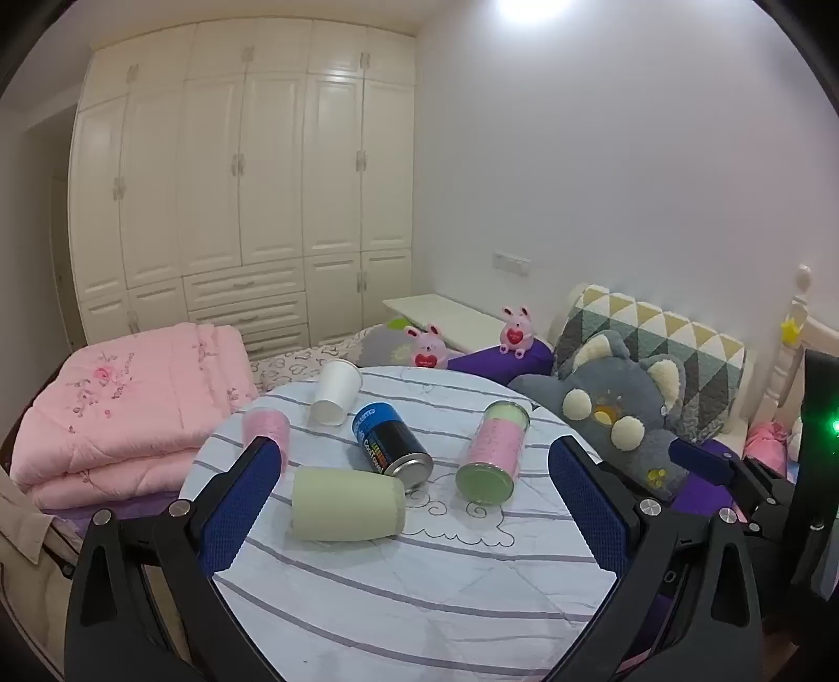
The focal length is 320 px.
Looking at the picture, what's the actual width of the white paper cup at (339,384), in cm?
5.8 cm wide.
